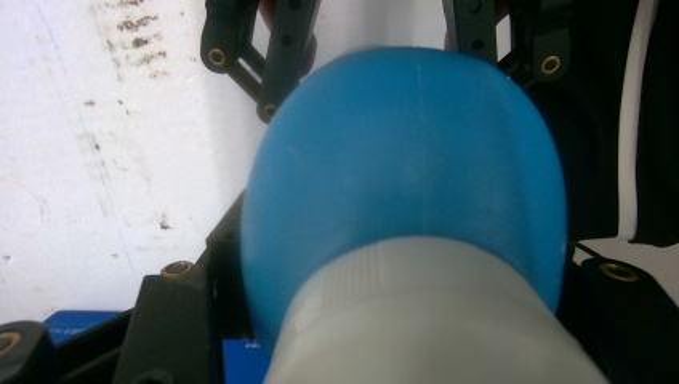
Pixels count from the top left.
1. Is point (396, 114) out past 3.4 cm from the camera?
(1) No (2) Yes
(2) Yes
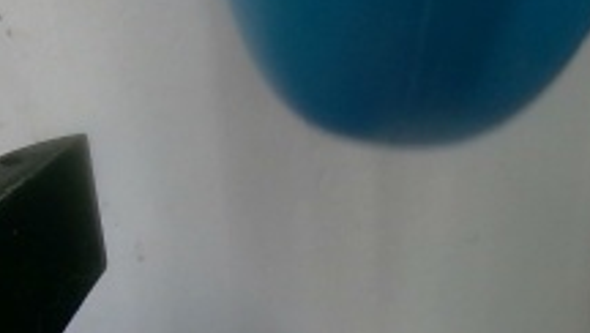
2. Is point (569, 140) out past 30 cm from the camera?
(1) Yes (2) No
(2) No
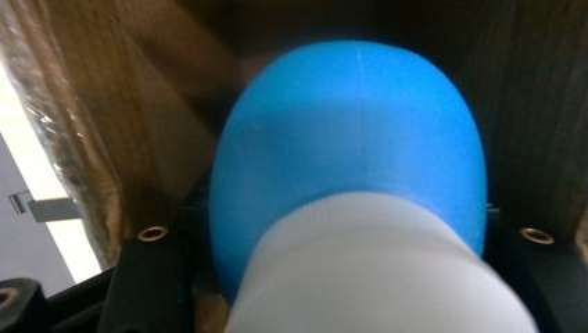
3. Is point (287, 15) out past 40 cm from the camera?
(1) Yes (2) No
(2) No
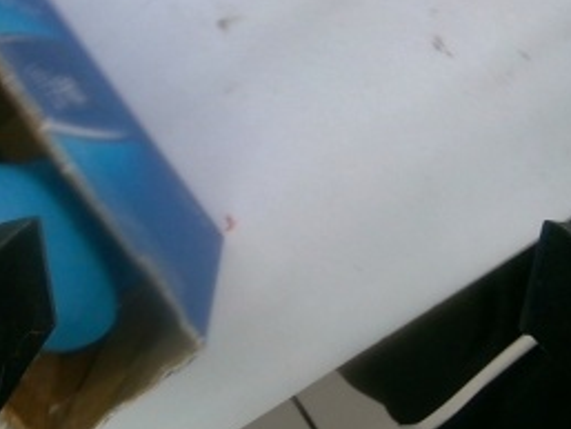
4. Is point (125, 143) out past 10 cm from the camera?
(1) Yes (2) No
(1) Yes
